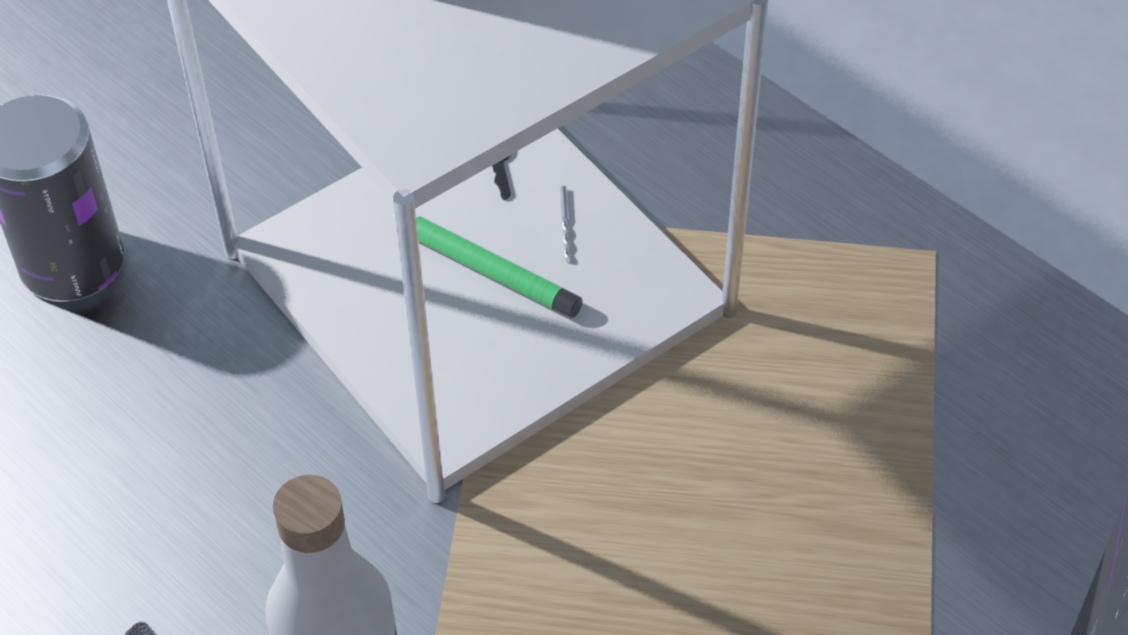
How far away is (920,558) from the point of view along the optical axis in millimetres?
1127

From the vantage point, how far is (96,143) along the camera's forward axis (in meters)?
1.320

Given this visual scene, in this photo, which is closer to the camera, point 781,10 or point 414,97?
point 414,97

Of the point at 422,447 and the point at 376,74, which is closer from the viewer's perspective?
the point at 376,74

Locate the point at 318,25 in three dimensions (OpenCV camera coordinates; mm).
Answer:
(-123, -147, 1011)

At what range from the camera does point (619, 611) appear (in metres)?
1.109

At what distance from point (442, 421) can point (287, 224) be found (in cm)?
18.1

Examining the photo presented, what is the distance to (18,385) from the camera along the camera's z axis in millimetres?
1204

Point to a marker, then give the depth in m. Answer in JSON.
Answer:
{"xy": [498, 268], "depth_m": 1.220}

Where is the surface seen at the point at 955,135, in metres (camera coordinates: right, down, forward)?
(0.483, -0.224, 2.491)

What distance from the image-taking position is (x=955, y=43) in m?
2.586

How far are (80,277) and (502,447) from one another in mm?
282

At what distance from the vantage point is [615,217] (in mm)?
1261

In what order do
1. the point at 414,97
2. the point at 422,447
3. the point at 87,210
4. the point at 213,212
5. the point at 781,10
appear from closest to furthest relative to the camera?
1. the point at 414,97
2. the point at 422,447
3. the point at 87,210
4. the point at 213,212
5. the point at 781,10

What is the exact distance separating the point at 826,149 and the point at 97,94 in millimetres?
485

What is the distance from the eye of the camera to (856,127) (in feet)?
8.202

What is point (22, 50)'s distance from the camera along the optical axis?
1372mm

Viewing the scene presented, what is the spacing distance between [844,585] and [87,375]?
1.525 feet
